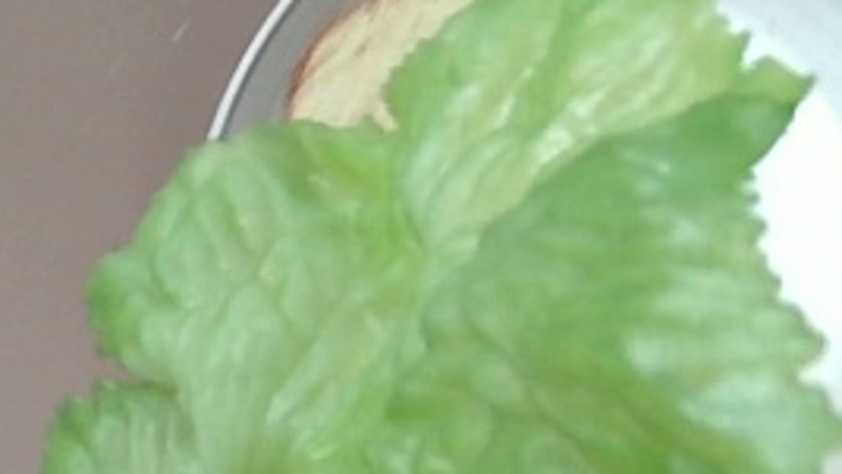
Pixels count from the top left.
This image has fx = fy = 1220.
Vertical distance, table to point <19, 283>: 0.0 cm
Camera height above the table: 29.7 cm
